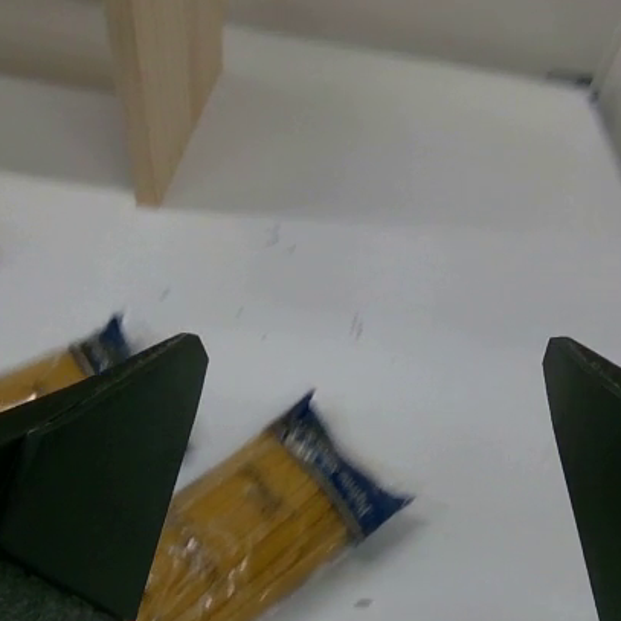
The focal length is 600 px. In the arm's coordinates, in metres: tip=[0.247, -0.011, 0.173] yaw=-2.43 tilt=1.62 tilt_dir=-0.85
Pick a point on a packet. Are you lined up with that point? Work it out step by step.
Packet: at (281, 507)
Going straight down, the gripper lands at: (329, 552)
Gap right in the picture ≈ -0.022 m
Gap up in the picture ≈ 0.014 m
Picture right, in the arm's axes = (cos(yaw), sin(yaw)) = (cos(-2.43), sin(-2.43)) = (-0.757, -0.653)
Picture up, in the arm's axes = (-sin(yaw), cos(yaw)) = (0.653, -0.757)
Move = gap right × picture right + gap up × picture up = -0.022 × (-0.757, -0.653) + 0.014 × (0.653, -0.757) = (0.026, 0.004) m
Goal = tip + move = (0.247, -0.011) + (0.026, 0.004) = (0.273, -0.007) m
Length of the move = √(0.026² + 0.004²) = 0.026 m
Lined up (within 0.02 m)? 0.026 ≥ 0.02, so no
